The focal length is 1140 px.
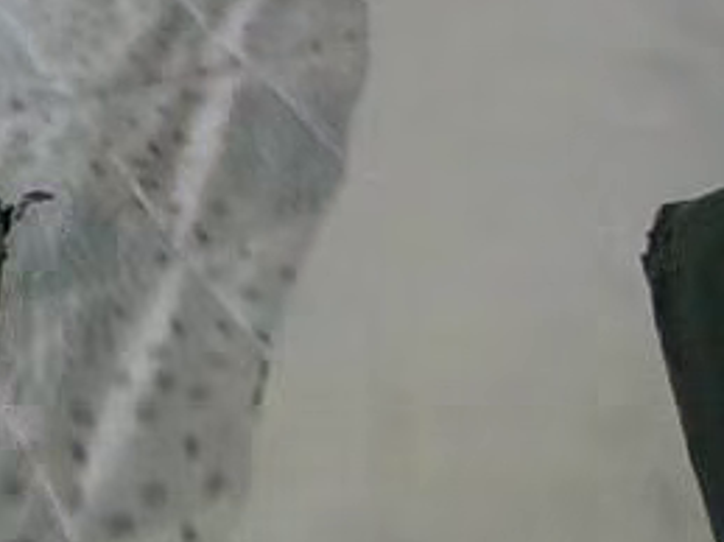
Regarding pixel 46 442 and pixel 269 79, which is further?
pixel 269 79

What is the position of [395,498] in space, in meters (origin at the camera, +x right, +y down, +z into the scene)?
(0.007, 0.048, 0.252)

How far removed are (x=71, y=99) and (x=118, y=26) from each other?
0.215ft

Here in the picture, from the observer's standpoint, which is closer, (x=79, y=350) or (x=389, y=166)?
(x=389, y=166)

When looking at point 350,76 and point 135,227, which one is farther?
point 350,76

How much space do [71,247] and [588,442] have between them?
25.0 centimetres

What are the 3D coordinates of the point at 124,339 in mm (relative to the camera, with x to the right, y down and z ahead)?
(-85, 24, 407)

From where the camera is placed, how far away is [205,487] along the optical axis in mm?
374

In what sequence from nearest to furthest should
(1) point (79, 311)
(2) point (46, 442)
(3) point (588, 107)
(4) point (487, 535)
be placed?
(4) point (487, 535) < (3) point (588, 107) < (2) point (46, 442) < (1) point (79, 311)

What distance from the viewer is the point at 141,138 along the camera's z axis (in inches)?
19.24

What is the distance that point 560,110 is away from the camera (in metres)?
0.321

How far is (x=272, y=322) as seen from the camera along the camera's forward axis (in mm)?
433

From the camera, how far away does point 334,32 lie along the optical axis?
0.587 metres

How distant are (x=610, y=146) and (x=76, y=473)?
0.193 meters

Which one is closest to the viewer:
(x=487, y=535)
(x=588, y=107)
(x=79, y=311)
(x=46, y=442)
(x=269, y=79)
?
(x=487, y=535)

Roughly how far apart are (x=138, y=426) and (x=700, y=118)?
0.202 metres

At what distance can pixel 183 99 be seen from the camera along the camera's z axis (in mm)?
515

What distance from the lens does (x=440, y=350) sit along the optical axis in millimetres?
276

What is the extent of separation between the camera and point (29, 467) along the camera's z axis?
36.0cm

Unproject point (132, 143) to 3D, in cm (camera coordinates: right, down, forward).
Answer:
(-9.9, -5.5, 48.4)

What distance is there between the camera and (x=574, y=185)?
11.68 inches

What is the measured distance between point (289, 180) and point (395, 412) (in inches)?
9.37

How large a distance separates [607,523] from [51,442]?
0.201 metres
